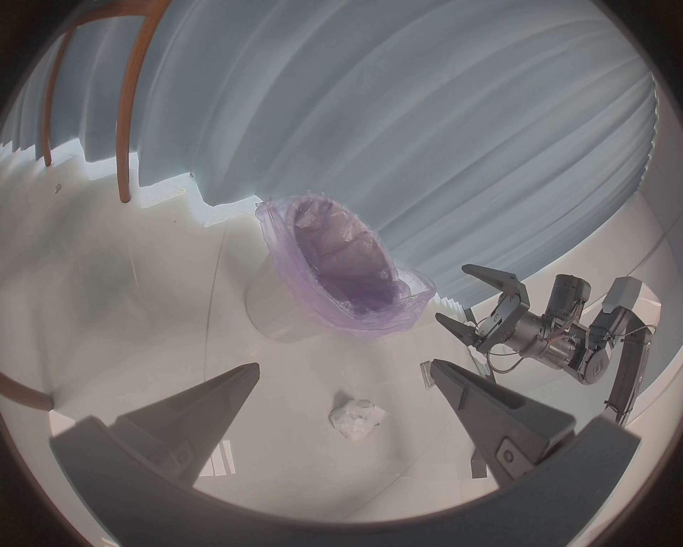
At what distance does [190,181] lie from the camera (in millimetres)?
398

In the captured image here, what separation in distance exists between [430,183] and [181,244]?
0.662 metres

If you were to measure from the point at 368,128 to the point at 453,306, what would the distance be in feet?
5.034

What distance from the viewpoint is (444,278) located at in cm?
100.2

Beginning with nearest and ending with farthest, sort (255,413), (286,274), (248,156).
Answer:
(286,274) → (255,413) → (248,156)

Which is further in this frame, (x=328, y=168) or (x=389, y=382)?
(x=389, y=382)

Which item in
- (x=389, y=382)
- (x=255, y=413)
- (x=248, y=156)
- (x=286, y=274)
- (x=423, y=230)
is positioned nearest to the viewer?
(x=286, y=274)

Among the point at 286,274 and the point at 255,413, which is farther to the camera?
the point at 255,413

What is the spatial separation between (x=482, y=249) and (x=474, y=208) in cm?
33.5

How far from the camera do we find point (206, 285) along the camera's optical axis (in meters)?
0.343

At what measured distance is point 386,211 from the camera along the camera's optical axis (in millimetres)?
555

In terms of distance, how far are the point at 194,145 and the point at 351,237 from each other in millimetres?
441

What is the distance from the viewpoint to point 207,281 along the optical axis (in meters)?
0.349

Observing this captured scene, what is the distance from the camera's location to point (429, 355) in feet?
2.629

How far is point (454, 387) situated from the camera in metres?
0.066

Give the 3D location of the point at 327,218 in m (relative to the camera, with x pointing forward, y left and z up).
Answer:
(0.334, 0.026, 0.102)

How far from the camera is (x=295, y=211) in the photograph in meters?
0.243

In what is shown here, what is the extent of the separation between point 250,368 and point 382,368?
56.9 centimetres

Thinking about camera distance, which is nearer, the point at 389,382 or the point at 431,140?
the point at 431,140

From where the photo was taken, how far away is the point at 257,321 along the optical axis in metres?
0.360

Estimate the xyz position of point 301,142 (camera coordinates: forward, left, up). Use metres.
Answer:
(0.387, 0.099, 0.320)

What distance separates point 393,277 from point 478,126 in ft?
1.516

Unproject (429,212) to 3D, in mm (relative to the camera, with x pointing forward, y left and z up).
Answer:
(610, -319, 224)
